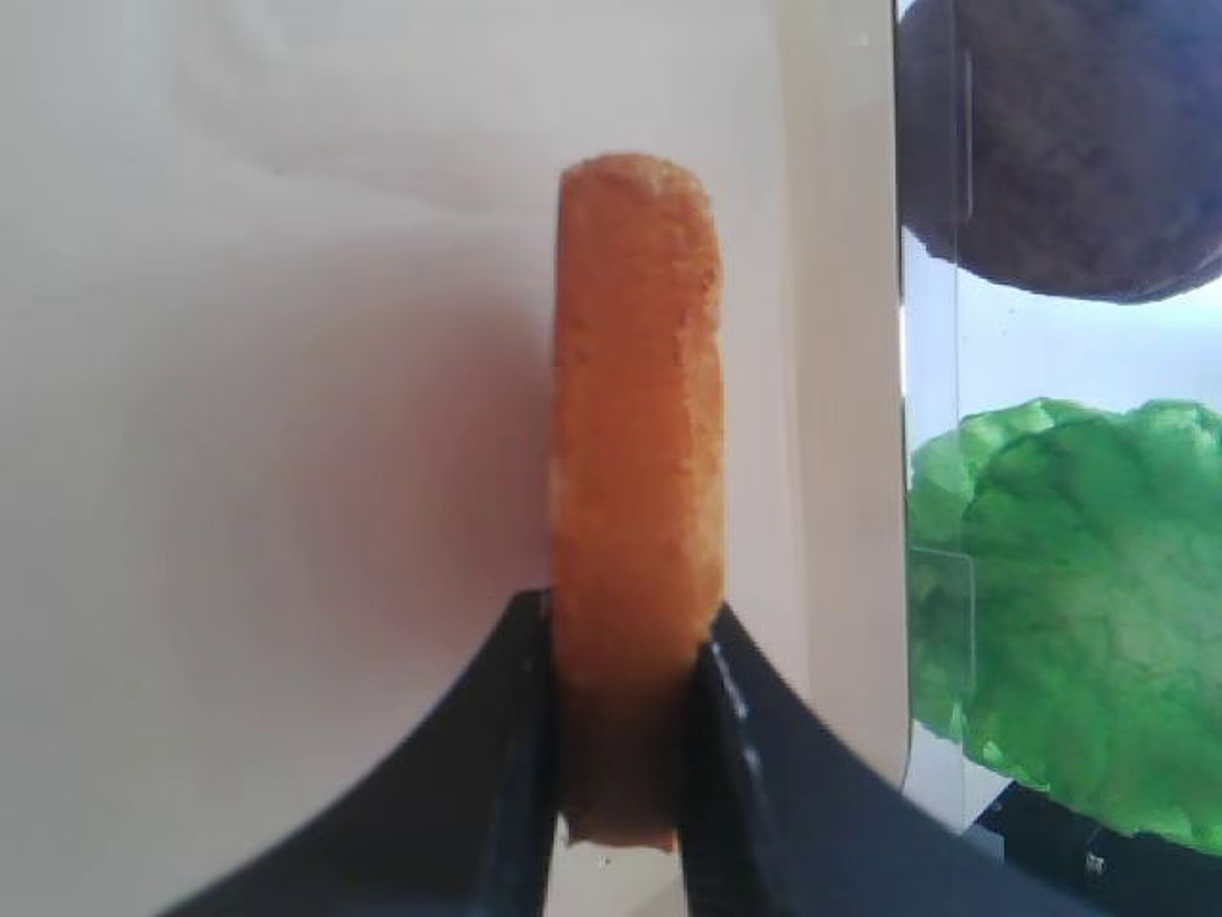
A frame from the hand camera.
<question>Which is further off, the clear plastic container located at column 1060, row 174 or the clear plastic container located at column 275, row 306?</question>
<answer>the clear plastic container located at column 1060, row 174</answer>
